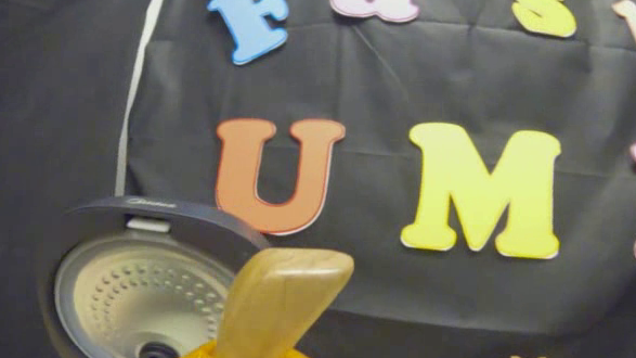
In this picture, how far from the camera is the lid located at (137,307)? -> 23.2 centimetres, roughly.
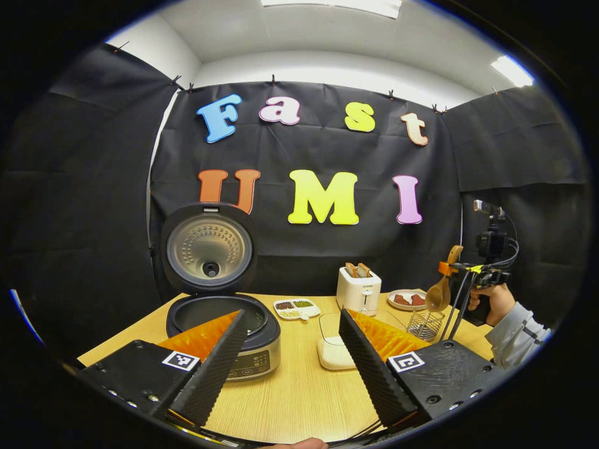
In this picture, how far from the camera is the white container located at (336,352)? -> 35.6 centimetres, roughly.
